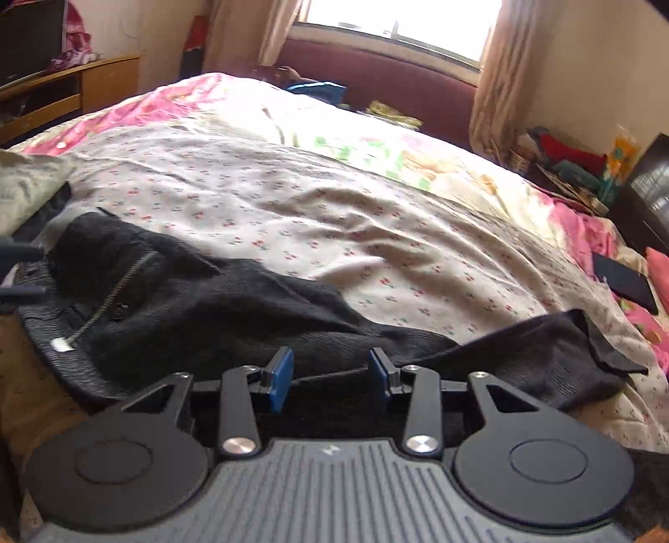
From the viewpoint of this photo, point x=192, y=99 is 76.6 cm away.
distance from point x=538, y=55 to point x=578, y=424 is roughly 241.3 cm
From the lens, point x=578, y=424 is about 5.0 cm away.
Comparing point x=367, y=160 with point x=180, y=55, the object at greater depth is point x=180, y=55.
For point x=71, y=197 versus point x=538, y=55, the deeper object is point x=538, y=55.
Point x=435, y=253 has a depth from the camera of 38.1 cm.
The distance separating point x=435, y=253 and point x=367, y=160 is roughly 31.9 cm.
